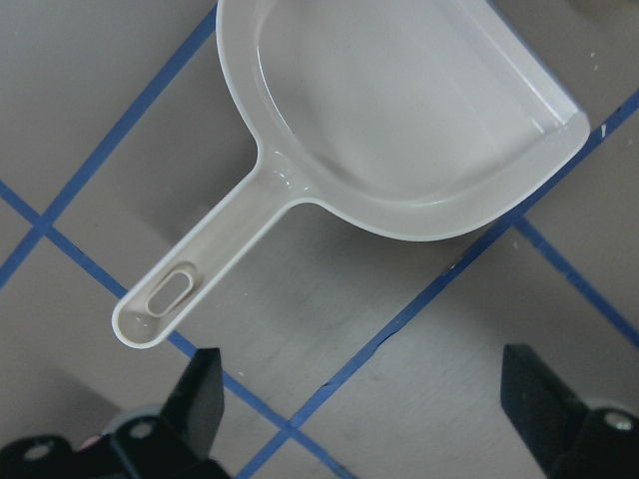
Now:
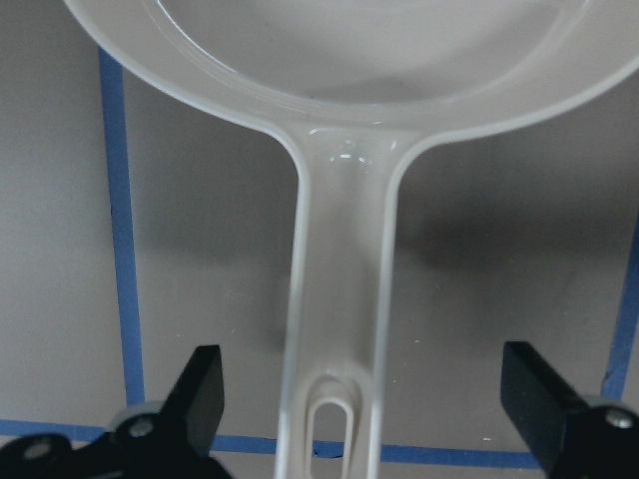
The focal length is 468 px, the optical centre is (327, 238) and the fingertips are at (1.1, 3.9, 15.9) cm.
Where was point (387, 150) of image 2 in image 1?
[301, 188]
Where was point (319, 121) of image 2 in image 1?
[286, 151]
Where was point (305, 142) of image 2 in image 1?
[268, 154]
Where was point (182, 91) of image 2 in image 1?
[232, 87]
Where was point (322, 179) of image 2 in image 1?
[263, 177]
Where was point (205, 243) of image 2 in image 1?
[174, 157]
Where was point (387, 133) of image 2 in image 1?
[308, 180]
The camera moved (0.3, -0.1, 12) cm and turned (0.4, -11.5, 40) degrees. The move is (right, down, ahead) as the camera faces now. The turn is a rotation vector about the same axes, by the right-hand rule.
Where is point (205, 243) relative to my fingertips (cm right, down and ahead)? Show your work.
In image 1: (174, 157)
Lens distortion: small
Without the rotation = (174, 157) rotated by (-0.4, 11.5, -40) degrees = (252, 245)
Disparity in x = 252 - 205 = 47 px
Pixels from centre = 252 - 327 = -75 px
Depth = (focal length · move right - pixels from centre · move ahead) / disparity = (468 · 0.3 - (-75) · 12) / 47 = (140.4 - (-900)) / 47 = 1040.4 / 47 = 22.1 cm
Right of the camera = (x - centre x) · depth / focal length = (205 - 327) · 22.1 / 468 = -5.8 cm
Down from the camera = (y - centre y) · depth / focal length = (243 - 238) · 22.1 / 468 = 0.2 cm
Offset = (right, down, depth) - fingertips = (-5.8, 0.2, 22.1) - (1.1, 3.9, 15.9) = (-6.9, -3.7, 6.2) cm
Between the fingers? no
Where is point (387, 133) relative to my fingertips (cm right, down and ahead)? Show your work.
In image 1: (308, 180)
Lens distortion: small
Without the rotation = (308, 180) rotated by (-0.4, 11.5, -40) degrees = (363, 177)
Disparity in y = 177 - 133 = 44 px
Pixels from centre = 177 - 238 = -61 px
Depth = (focal length · move down - pixels from centre · move ahead) / disparity = (468 · (-0.1) - (-61) · 12) / 44 = (-46.8 - (-732)) / 44 = 685.2 / 44 = 15.6 cm
Right of the camera = (x - centre x) · depth / focal length = (387 - 327) · 15.6 / 468 = 2.0 cm
Down from the camera = (y - centre y) · depth / focal length = (133 - 238) · 15.6 / 468 = -3.5 cm
Offset = (right, down, depth) - fingertips = (2.0, -3.5, 15.6) - (1.1, 3.9, 15.9) = (0.9, -7.4, -0.3) cm
Between the fingers? no
